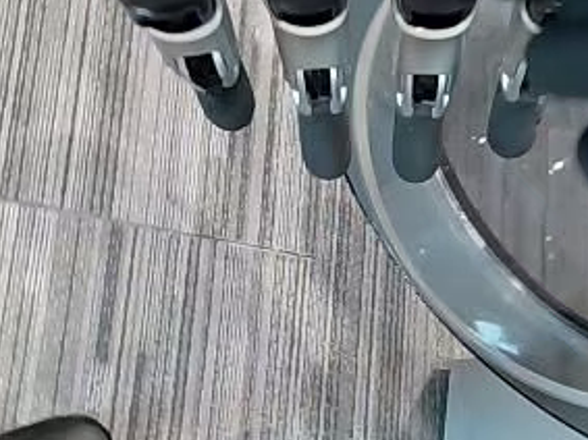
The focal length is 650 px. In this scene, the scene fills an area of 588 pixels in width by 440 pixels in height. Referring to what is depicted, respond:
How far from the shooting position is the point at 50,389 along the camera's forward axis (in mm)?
587

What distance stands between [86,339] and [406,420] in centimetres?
32.6

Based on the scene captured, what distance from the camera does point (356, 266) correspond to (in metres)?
0.702

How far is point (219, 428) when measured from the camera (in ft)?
2.016

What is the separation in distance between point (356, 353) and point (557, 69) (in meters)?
0.631

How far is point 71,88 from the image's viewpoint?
663 millimetres

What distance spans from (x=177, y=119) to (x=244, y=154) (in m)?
0.070

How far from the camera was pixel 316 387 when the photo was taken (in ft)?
2.136

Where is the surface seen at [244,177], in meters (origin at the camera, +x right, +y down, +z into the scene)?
(-0.048, -0.041, 0.689)

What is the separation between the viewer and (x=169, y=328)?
626 mm

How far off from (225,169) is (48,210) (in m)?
0.164

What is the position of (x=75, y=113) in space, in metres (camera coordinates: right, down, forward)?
(-0.195, -0.094, 0.657)

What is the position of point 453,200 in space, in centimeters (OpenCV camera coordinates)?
(9.9, -1.3, 39.9)

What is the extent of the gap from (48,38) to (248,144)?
0.196m

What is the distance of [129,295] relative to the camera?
62.5 centimetres

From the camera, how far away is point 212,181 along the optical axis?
677mm

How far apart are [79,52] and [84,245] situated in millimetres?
184

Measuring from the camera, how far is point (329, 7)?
12.2 centimetres
